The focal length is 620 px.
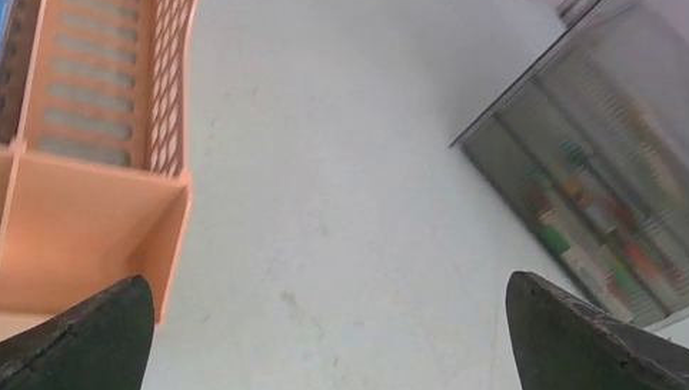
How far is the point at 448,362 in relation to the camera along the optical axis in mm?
462

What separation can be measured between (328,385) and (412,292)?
0.379 ft

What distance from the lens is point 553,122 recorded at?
54.2 cm

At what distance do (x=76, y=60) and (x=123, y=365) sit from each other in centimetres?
36.5

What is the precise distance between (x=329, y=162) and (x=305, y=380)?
19.1 cm

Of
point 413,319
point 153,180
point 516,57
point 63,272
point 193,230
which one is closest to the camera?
point 153,180

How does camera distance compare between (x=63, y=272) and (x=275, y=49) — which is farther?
(x=275, y=49)

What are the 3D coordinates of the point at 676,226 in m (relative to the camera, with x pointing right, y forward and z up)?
(0.275, 0.510, -0.026)

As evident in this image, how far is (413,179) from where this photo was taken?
558 millimetres

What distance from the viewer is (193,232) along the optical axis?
41.1cm

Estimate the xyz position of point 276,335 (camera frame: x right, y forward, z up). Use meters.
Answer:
(-0.045, 0.401, -0.092)

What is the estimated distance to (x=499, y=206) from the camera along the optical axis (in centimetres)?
60.0

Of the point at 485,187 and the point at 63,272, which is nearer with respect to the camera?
the point at 63,272

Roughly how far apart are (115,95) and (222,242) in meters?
0.131

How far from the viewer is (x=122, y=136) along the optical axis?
0.417 m

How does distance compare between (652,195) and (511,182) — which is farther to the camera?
(511,182)

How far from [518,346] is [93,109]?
0.363 metres

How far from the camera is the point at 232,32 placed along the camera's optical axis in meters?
0.541

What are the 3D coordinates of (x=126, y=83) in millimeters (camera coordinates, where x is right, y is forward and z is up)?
(-159, 445, 81)

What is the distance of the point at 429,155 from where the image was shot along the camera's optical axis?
1.932ft

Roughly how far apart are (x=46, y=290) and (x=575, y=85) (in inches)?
16.88

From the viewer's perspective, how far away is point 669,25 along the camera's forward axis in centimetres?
46.3

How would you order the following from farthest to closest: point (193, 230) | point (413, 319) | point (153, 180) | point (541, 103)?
point (541, 103)
point (413, 319)
point (193, 230)
point (153, 180)
